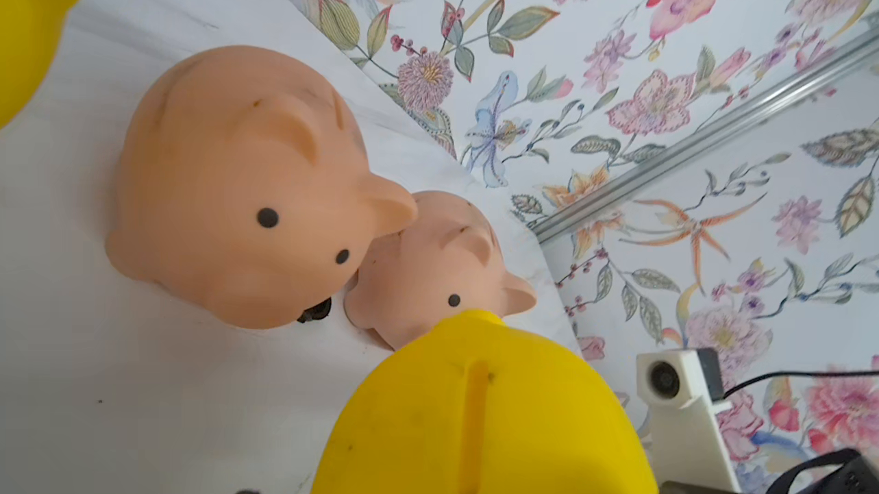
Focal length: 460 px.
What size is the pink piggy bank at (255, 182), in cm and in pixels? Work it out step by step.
Physical size ≈ 10.1 cm
Edge pixels: (160, 284), (338, 94)
Size in the image = √((338 - 160)² + (284 - 94)²) = 260 px
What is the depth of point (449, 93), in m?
0.672
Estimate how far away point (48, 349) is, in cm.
15.3
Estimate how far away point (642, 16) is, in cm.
65.4
